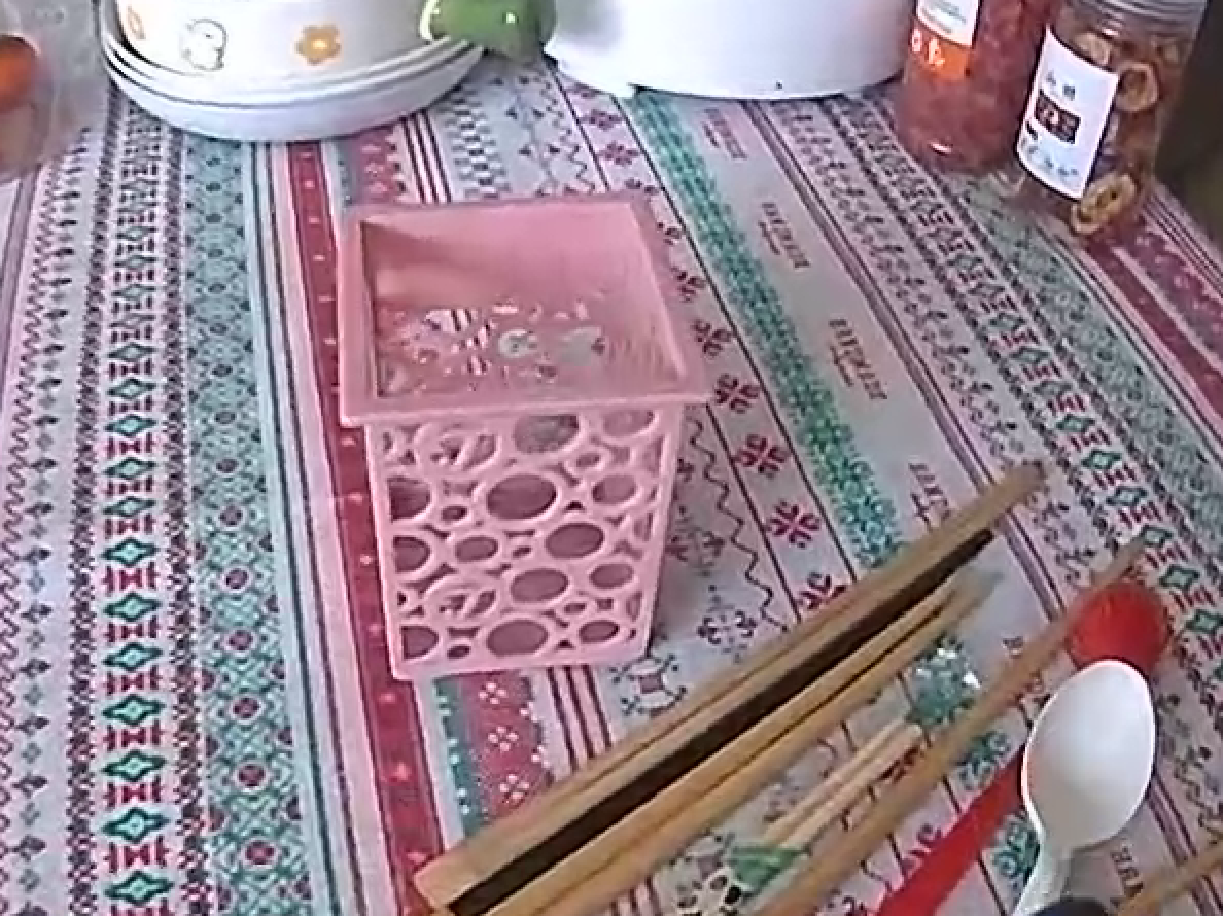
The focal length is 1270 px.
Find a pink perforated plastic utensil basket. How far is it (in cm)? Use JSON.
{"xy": [530, 503], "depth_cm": 28.3}
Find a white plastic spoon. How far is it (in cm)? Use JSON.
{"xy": [1092, 744], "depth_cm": 29.9}
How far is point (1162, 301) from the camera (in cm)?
43.2
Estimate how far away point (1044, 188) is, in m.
0.448
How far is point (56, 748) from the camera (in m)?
0.316
